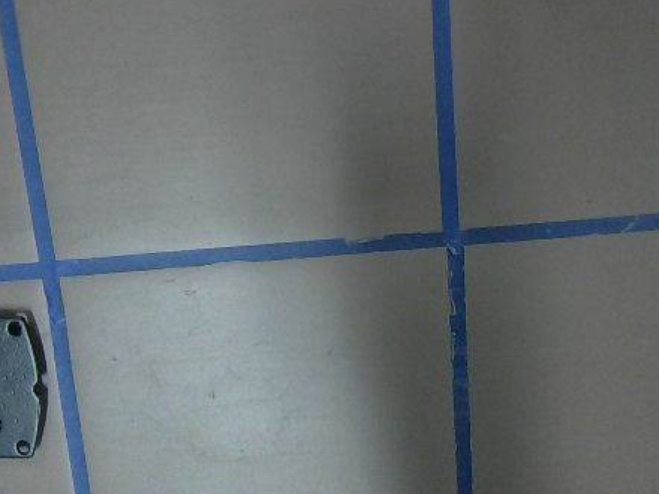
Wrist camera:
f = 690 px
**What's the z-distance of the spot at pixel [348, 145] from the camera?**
403 millimetres.

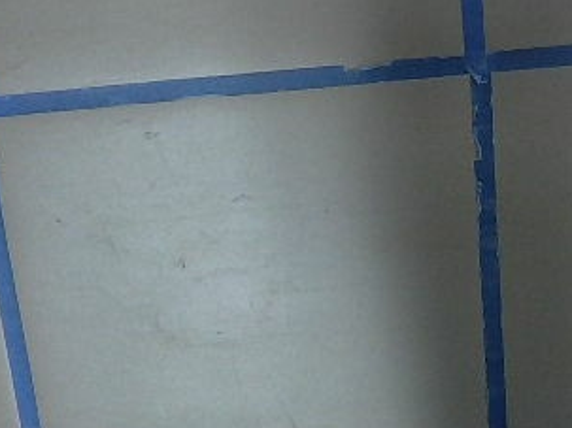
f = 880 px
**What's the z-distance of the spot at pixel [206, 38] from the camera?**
411 millimetres.

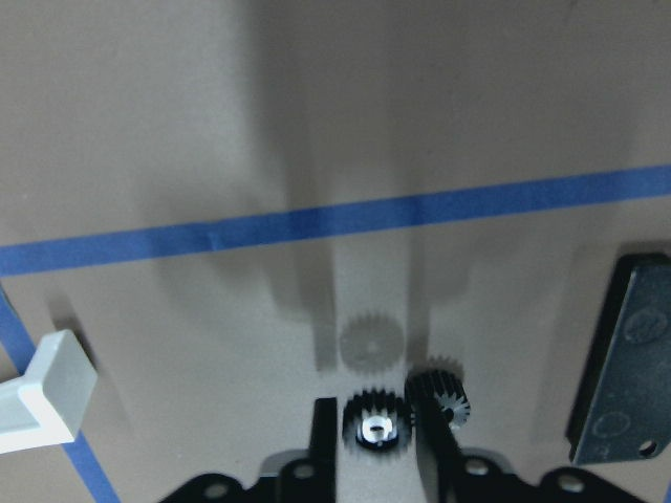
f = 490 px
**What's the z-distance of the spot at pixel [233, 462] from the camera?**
190 millimetres.

